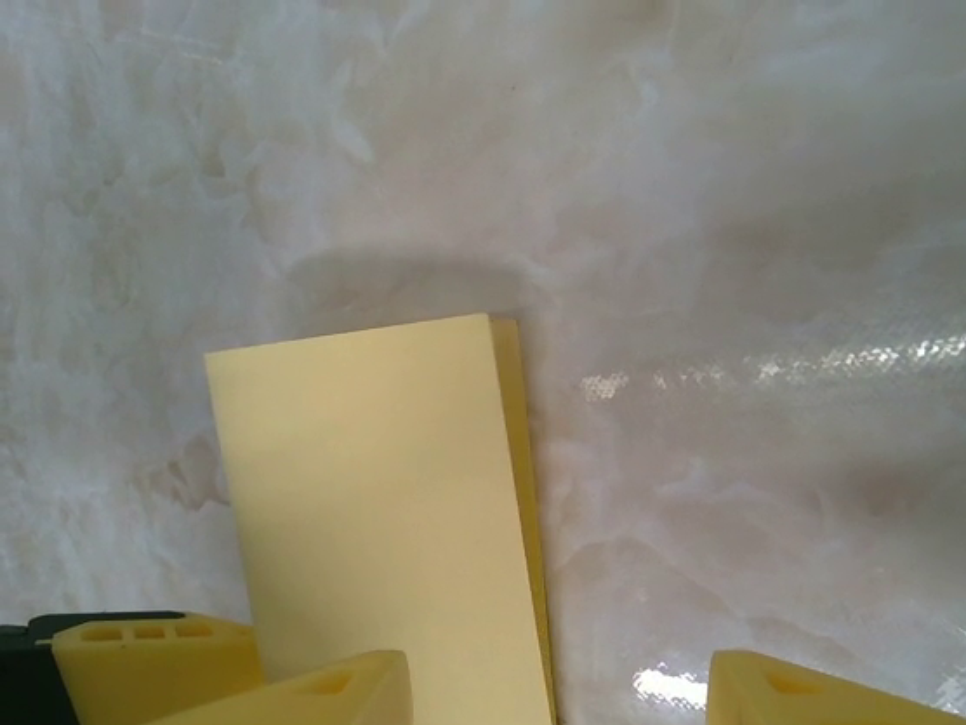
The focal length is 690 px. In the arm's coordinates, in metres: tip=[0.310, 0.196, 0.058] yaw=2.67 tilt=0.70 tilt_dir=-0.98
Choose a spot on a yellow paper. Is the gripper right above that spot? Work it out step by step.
Yellow paper: pixel (388, 517)
Going straight down, the gripper lands at: (710, 578)
Offset right in the image ≈ -0.067 m
Offset up in the image ≈ 0.006 m
Image right, in the arm's axes = (cos(yaw), sin(yaw)) = (cos(2.67), sin(2.67)) = (-0.891, 0.454)
Image up, in the arm's axes = (-sin(yaw), cos(yaw)) = (-0.454, -0.891)
Move = offset right × image right + offset up × image up = -0.067 × (-0.891, 0.454) + 0.006 × (-0.454, -0.891) = (0.057, -0.036) m
New position = tip + move = (0.310, 0.196) + (0.057, -0.036) = (0.367, 0.160) m
Length of the move = √(0.057² + (-0.036)²) = 0.067 m
Lined up (within 0.02 m)? 0.067 ≥ 0.02, so no
